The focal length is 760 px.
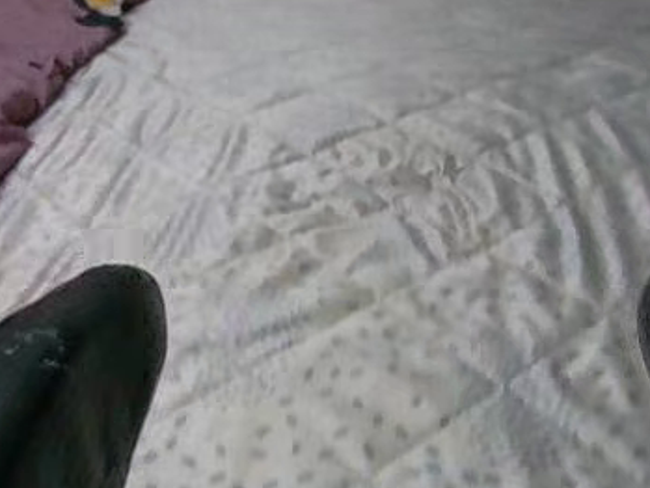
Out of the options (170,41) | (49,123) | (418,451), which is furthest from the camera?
(170,41)

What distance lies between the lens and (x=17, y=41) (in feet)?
2.58

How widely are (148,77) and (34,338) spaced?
2.383 feet

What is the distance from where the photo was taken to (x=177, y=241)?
1.708 feet

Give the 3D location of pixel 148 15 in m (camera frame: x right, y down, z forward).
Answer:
(-0.210, -0.271, 0.912)

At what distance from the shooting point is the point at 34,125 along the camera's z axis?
0.67 metres

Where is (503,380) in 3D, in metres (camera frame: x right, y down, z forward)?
(0.096, 0.074, 0.404)

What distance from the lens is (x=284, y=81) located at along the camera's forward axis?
0.75 m

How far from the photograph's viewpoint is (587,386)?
0.40 m

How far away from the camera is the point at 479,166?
0.60 metres

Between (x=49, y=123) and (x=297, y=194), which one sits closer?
(x=297, y=194)

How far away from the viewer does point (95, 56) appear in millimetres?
804

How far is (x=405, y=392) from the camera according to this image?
1.303 feet

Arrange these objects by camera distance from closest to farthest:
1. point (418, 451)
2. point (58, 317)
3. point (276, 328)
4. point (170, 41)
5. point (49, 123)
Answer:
1. point (58, 317)
2. point (418, 451)
3. point (276, 328)
4. point (49, 123)
5. point (170, 41)

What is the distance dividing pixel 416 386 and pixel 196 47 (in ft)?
1.80

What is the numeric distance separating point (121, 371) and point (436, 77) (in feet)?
2.32

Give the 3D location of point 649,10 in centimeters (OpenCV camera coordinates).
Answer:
(40.8, -29.5, 93.9)

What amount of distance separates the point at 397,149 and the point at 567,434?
1.043 ft

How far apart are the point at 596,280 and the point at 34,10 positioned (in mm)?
680

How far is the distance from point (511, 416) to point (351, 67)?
1.579 feet

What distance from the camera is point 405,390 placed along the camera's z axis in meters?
0.40

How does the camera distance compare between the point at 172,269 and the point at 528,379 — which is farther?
the point at 172,269

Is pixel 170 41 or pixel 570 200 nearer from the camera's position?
pixel 570 200
